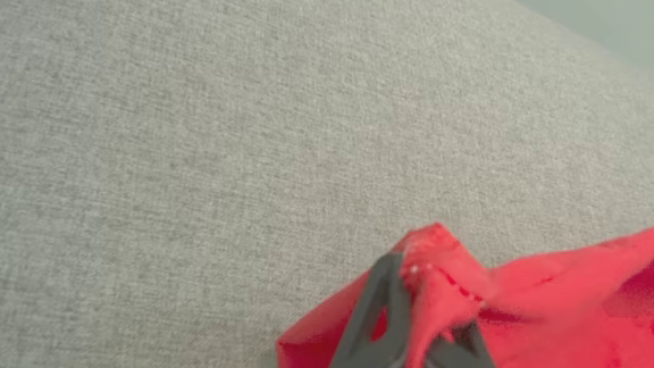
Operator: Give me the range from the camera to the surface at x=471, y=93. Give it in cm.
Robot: 28.1 centimetres
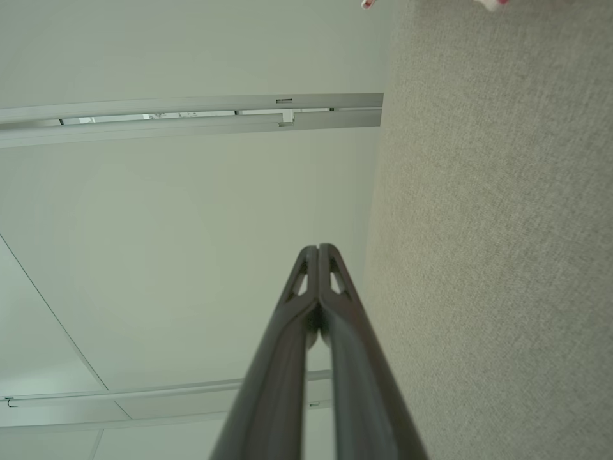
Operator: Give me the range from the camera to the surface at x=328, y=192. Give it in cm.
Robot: 82.0 centimetres
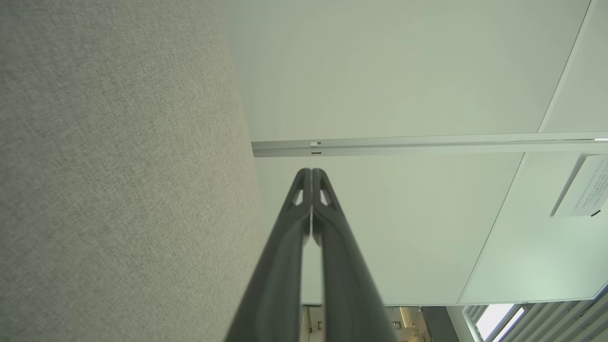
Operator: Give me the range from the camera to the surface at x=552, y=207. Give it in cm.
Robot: 81.9 centimetres
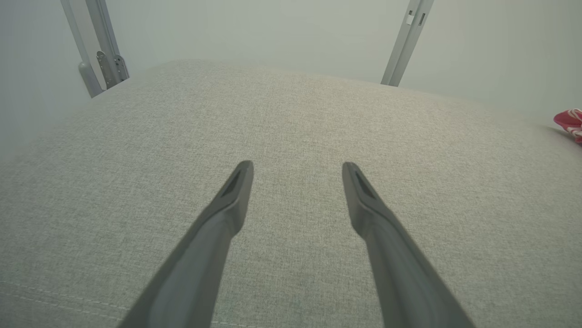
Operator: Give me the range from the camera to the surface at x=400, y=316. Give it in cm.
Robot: 5.6 centimetres
